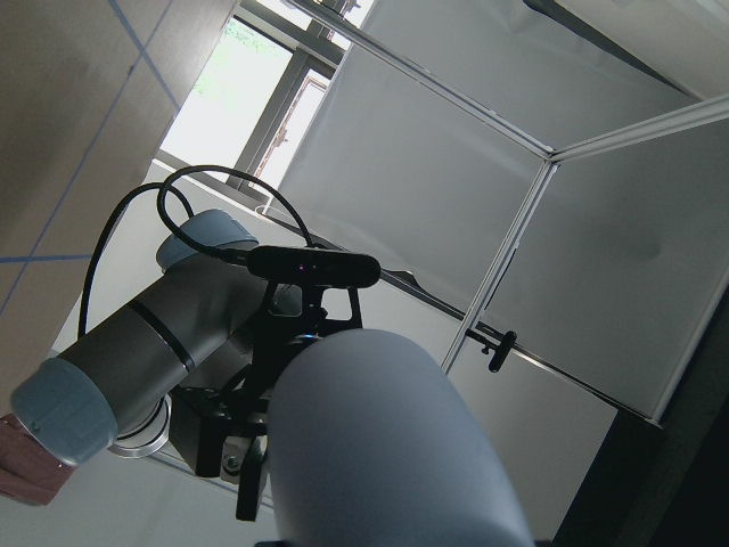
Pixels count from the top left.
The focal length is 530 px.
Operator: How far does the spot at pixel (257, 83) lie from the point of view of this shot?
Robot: I'd say 273.2cm.
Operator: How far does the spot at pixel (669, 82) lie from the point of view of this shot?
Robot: I'd say 299.7cm.
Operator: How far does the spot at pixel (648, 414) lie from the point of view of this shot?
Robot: I'd say 304.7cm.
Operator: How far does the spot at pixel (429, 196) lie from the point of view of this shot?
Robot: I'd say 275.6cm.
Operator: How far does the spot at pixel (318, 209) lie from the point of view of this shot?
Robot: I'd say 267.7cm.
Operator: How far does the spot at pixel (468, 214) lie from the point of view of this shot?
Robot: I'd say 279.0cm.
